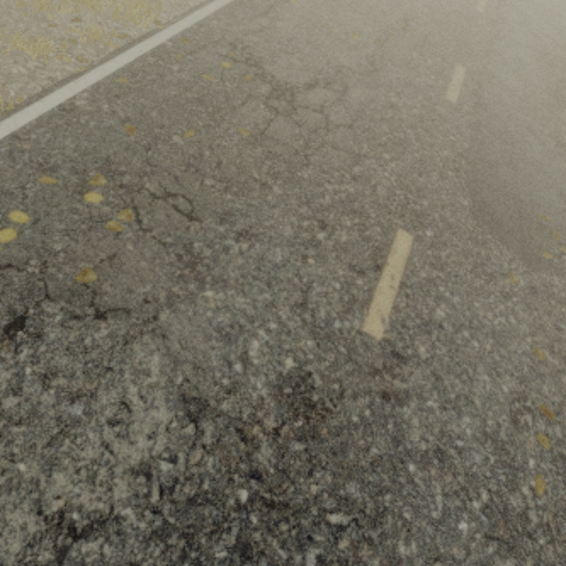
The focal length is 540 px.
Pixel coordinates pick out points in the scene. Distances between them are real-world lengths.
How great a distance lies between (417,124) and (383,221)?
2.30m

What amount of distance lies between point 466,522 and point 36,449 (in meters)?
2.80

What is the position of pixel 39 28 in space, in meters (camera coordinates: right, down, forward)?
(-2.84, -2.98, 5.83)

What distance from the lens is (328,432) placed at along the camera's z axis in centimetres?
387

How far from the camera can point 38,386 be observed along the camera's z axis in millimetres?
3263

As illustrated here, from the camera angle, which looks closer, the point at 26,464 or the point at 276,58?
the point at 26,464

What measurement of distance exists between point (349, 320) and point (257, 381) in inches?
42.2

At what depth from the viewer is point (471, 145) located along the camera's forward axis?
7416mm

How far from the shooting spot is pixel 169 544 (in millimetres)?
3057

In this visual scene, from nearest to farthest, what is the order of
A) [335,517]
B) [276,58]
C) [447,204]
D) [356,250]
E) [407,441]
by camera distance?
1. [335,517]
2. [407,441]
3. [356,250]
4. [447,204]
5. [276,58]

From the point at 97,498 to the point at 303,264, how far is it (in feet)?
8.22

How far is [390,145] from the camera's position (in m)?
6.61

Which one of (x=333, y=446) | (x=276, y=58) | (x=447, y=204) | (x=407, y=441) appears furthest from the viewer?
(x=276, y=58)

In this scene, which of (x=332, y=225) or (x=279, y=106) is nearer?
(x=332, y=225)

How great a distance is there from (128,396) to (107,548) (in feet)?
2.79

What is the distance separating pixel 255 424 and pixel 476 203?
4182mm

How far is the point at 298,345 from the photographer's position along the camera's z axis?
4216 millimetres

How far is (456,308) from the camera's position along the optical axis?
17.1 feet

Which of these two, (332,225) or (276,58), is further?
(276,58)

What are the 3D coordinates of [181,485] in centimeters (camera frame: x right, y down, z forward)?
(-61, 116, 326)

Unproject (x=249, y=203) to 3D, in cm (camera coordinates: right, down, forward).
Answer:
(-34, -76, 500)

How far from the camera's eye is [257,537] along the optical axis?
3269 millimetres

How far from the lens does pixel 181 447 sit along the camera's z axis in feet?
11.1
